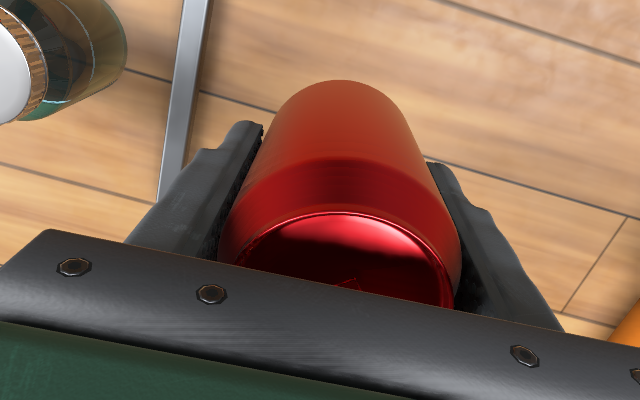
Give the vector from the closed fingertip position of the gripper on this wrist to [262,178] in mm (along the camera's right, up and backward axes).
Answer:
(-22, -7, 74)

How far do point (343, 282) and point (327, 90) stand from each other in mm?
90

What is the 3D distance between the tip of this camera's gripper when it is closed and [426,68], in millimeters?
243

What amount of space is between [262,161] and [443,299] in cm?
6.1

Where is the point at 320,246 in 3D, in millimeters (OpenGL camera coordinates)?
(0, -11, -102)

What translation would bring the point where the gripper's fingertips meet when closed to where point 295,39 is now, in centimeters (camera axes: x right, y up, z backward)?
(-2.9, 12.5, -19.8)

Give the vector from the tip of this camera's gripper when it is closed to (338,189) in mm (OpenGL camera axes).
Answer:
(-4, -10, 85)

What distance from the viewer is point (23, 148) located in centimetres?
43.9

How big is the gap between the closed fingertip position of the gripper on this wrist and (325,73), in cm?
23.2

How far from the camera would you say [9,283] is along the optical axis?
0.061m

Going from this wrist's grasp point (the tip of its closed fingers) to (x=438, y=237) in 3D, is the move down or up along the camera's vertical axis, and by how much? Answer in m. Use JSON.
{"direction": "down", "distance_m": 0.022}

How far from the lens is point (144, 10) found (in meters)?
0.377

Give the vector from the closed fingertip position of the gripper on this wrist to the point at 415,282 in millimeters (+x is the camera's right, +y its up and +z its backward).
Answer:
(15, -32, 80)

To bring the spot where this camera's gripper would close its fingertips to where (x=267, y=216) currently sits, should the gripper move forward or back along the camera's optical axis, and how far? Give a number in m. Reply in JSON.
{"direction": "back", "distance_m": 0.083}

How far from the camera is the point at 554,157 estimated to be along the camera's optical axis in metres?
0.421

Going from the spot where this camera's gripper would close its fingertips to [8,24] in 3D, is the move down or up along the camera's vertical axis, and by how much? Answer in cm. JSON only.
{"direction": "up", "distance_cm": 9.2}

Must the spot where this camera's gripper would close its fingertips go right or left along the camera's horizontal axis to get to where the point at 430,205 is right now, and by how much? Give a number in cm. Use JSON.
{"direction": "right", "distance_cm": 1.9}

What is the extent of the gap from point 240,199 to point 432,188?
4.9 cm

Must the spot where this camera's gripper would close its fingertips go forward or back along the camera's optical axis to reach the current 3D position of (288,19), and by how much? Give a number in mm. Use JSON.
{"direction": "forward", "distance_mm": 191}

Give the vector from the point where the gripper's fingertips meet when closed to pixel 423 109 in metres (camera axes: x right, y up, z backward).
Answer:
(0.086, 0.069, -0.220)
